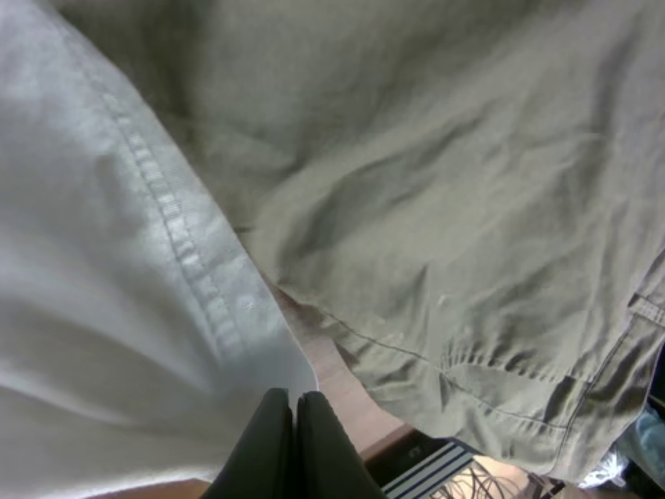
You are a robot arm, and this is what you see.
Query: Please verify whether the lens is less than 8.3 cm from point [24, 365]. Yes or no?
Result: No.
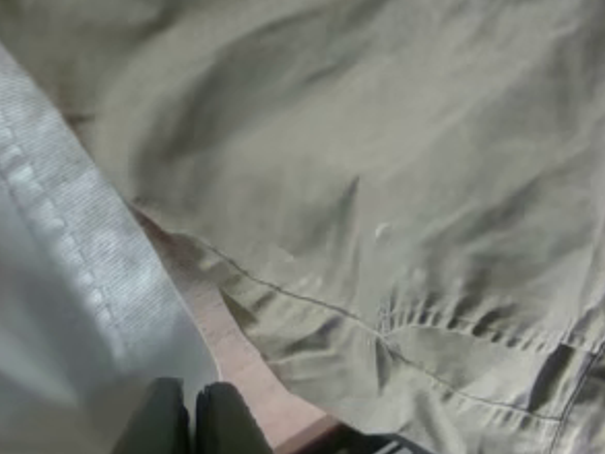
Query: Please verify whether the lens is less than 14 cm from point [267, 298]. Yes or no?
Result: No.
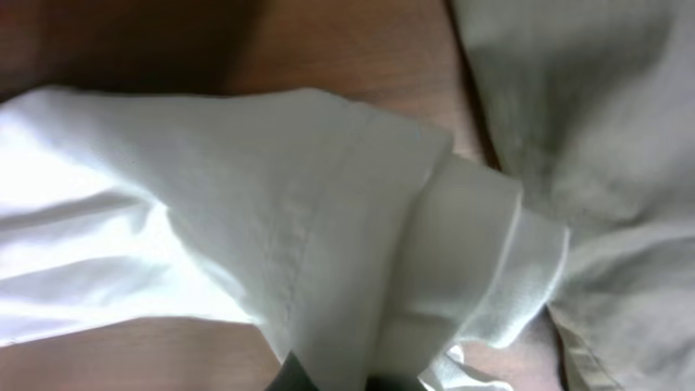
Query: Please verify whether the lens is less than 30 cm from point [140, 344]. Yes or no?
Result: Yes.
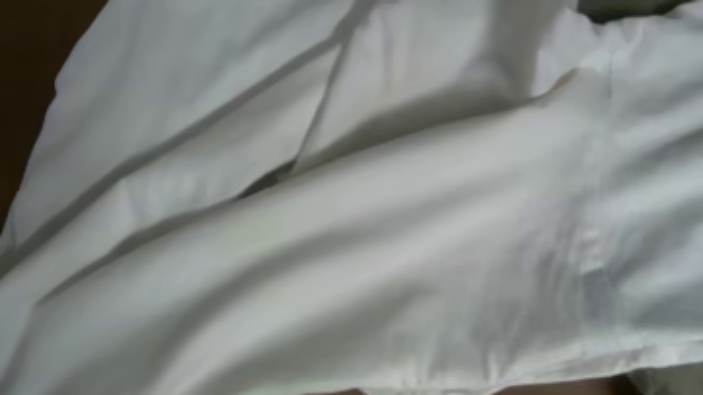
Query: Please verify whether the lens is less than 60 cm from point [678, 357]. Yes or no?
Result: Yes.
